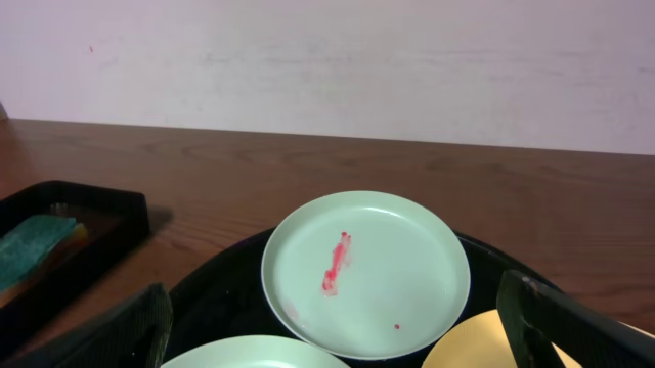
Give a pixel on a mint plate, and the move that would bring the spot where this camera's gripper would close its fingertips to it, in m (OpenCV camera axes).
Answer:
(367, 270), offset (0.041, 0.048, 0.220)

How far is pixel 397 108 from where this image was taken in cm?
58.1

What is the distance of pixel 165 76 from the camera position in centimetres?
66.8

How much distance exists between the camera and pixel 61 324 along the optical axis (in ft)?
0.972

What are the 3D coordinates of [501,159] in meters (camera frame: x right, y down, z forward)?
(0.285, -0.037, 0.531)

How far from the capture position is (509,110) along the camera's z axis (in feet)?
1.765

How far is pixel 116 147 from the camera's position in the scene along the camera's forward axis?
64.2 cm

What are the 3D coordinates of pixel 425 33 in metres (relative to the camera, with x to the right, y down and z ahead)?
(0.156, -0.232, 0.513)

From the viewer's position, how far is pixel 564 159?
52.2 cm

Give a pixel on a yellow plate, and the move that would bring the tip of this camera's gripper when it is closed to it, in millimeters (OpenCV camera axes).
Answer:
[481,349], offset (116, 88, 148)

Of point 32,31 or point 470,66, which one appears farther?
point 32,31

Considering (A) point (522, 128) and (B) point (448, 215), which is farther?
(A) point (522, 128)

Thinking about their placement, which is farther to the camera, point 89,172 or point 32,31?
point 32,31

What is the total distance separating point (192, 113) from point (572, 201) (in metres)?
0.676

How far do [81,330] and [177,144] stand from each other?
632 mm

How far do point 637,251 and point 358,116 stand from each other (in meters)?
0.419

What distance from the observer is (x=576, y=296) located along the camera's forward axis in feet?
0.971

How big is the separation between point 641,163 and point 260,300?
1.942ft

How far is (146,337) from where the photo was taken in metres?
0.084
